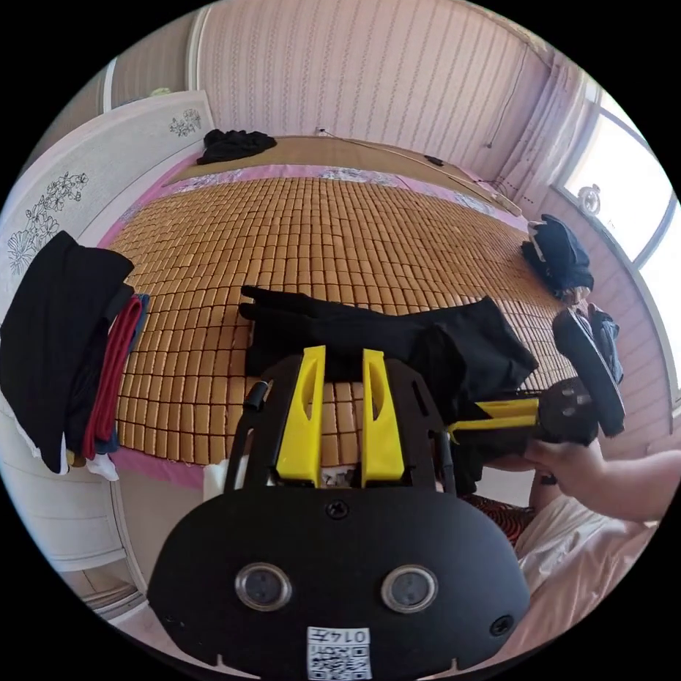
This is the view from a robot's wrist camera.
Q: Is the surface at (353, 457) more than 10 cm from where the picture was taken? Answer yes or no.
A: yes
